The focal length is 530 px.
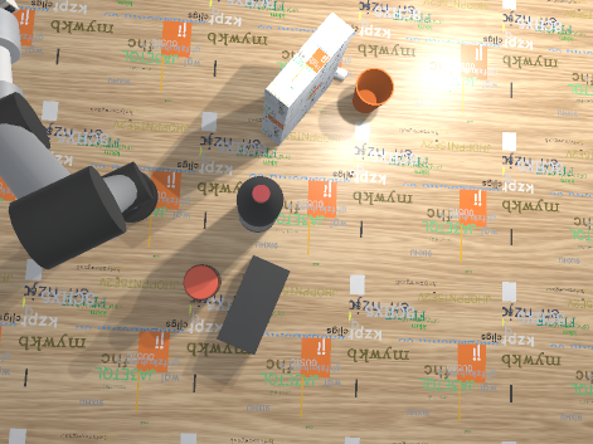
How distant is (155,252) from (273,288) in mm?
284

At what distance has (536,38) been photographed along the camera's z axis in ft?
4.326

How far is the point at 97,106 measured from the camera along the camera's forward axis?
120.4cm

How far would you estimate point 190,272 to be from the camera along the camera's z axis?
3.555 ft

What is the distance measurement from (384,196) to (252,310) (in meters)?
0.406

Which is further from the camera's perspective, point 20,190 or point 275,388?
point 275,388

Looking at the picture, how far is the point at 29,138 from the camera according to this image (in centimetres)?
69.1

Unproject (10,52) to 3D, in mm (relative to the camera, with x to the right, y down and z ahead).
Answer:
(-440, -261, 809)

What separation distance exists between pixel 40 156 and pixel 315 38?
0.530 metres

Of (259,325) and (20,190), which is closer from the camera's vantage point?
(20,190)

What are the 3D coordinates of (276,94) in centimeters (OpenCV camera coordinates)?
(-3.6, -22.6, 94.6)

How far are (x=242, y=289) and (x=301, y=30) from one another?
63.0cm

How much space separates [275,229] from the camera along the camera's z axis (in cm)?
121.5

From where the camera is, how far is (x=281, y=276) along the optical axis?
1127mm

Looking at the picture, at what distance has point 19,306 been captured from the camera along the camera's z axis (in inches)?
45.21

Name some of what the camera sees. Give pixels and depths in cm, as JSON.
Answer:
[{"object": "box", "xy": [304, 78], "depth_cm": 95.3}, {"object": "bottle", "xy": [259, 203], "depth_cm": 92.0}, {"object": "cup", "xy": [372, 89], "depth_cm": 125.4}, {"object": "jar", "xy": [202, 282], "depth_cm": 108.4}]

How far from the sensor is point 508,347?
4.061 feet
